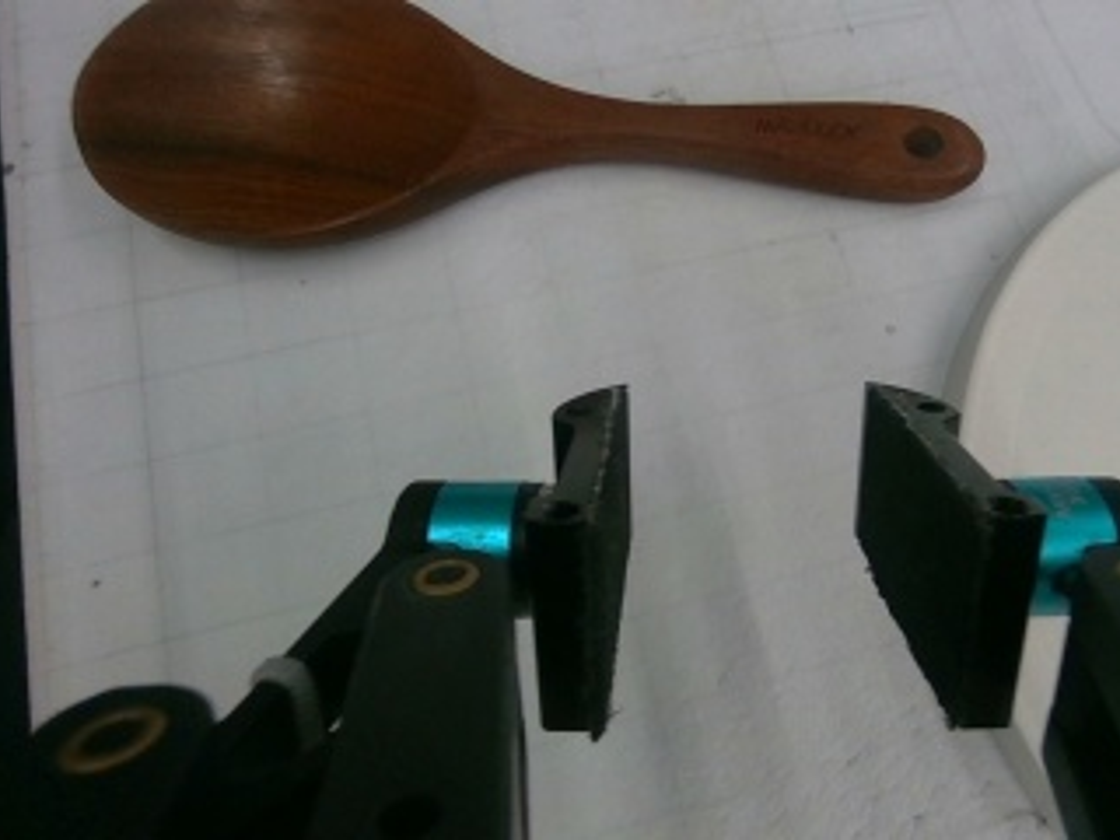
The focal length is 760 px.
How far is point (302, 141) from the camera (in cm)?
17.3
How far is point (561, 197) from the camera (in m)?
0.185
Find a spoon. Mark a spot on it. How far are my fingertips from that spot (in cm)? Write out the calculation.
Where the fingertips would meet: at (727, 463), depth ≈ 11.2 cm
Spoon: at (456, 120), depth ≈ 17.6 cm
Ahead = object depth - fingertip depth = 17.6 - 11.2 = 6.4 cm
Right of the fingertips ≈ -5.8 cm
Down from the fingertips ≈ -7.6 cm
Distance = sqrt(ahead^2 + right^2 + down^2) = sqrt(6.4^2 + (-5.8)^2 + (-7.6)^2) = 11.5 cm
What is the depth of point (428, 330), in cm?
17.4
